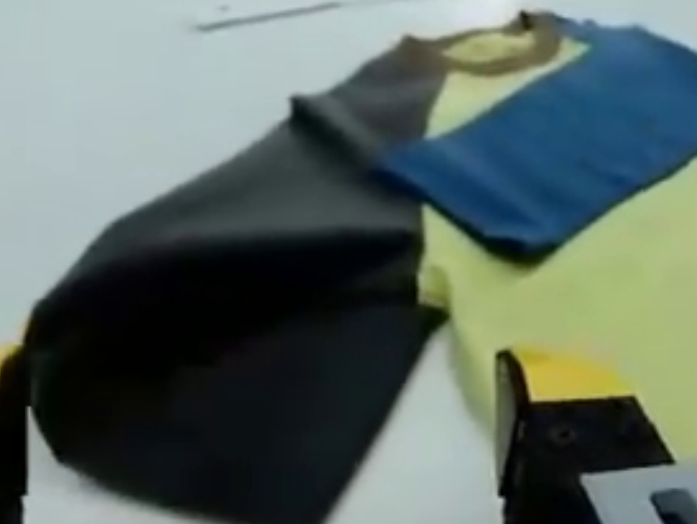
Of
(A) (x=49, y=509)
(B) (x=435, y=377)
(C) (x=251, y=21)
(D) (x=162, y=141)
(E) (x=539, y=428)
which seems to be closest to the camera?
(E) (x=539, y=428)

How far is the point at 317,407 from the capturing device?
6.60 inches

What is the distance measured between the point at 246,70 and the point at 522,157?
0.610ft

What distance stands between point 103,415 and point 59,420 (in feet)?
0.046

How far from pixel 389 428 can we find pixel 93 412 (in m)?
0.090

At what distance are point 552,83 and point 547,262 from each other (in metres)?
0.156

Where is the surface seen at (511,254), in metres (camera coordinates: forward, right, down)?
(0.217, 0.067, -0.001)

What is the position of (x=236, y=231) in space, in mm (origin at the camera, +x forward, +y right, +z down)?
(188, -39, -10)

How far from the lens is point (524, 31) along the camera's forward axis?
0.372m

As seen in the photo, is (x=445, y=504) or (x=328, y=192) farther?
(x=328, y=192)

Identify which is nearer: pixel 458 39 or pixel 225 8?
pixel 458 39

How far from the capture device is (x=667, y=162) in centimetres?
26.1

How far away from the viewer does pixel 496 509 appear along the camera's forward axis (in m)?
0.147

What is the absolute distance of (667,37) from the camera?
0.401m

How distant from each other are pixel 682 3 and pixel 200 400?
0.609m

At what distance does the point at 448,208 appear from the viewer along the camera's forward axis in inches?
9.03

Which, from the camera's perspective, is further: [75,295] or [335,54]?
[335,54]

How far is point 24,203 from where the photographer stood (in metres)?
0.230

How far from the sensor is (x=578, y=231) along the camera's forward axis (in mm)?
227

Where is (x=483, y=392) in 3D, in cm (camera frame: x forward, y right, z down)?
(17.5, 4.5, 4.5)

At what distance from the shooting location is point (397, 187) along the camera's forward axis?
0.242m

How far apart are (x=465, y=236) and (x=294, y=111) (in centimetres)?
12.1

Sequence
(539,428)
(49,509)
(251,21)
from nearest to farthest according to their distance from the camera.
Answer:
(539,428) → (49,509) → (251,21)
